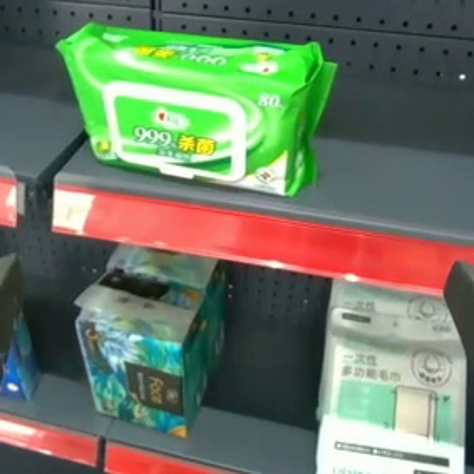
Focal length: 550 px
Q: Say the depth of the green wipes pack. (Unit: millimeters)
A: 393 millimeters
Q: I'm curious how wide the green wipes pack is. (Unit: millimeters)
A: 108 millimeters
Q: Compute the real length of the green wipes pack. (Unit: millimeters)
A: 186 millimeters
